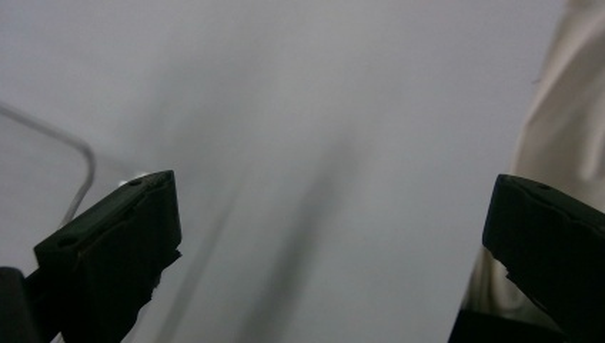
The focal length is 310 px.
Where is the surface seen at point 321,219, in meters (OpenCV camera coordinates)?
(0.012, 0.029, 0.184)

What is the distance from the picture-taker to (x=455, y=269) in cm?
18.9

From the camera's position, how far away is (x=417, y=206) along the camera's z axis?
19.1 centimetres

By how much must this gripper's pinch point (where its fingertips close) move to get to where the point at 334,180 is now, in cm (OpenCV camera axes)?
(1.0, -0.1, 7.6)

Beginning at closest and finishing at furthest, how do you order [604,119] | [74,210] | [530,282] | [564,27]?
[530,282]
[74,210]
[604,119]
[564,27]

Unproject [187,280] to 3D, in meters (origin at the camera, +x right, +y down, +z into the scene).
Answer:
(-0.064, 0.062, 0.172)

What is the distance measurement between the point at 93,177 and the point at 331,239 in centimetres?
14.1

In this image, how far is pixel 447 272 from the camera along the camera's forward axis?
0.188 meters

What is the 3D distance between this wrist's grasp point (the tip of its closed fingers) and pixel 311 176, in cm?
7.5

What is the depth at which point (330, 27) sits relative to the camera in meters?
0.200

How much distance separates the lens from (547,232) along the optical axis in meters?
0.070

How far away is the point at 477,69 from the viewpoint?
0.680 ft

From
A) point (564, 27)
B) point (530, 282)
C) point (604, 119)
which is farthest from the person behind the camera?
point (564, 27)

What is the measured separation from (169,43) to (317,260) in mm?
159

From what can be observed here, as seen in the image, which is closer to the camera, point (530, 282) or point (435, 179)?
point (530, 282)

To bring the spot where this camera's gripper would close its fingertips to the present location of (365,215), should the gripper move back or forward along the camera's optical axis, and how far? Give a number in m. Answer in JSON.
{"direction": "forward", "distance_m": 0.075}

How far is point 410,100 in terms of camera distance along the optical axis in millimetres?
199

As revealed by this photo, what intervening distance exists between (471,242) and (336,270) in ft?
0.288

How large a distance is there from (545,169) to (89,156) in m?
0.296

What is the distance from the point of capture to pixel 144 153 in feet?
0.586

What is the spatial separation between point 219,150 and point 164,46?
0.073m

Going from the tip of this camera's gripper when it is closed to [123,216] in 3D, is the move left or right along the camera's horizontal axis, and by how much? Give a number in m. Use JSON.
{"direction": "left", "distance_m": 0.050}

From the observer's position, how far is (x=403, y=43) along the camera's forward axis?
0.204 m

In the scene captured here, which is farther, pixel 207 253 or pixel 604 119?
pixel 604 119

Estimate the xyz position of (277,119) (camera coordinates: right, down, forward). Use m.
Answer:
(-0.014, -0.032, 0.189)

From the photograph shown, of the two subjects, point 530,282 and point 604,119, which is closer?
point 530,282

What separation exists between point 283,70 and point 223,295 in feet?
0.452
